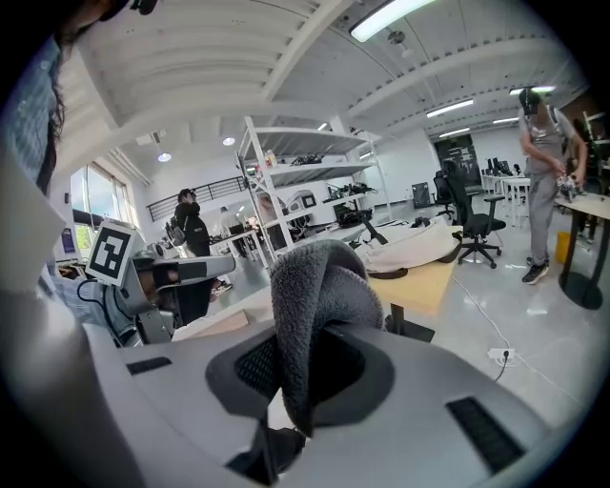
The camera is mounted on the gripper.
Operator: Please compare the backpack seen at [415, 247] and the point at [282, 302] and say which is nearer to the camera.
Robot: The point at [282, 302] sits closer.
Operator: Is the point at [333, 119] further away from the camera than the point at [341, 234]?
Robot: Yes
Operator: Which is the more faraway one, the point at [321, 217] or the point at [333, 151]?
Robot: Farther: the point at [321, 217]
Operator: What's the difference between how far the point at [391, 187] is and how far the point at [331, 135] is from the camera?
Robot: About 11.1 feet further away.
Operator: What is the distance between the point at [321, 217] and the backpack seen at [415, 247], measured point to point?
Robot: ~16.0 feet
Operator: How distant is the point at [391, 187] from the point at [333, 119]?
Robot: Looks like 12.8 feet.
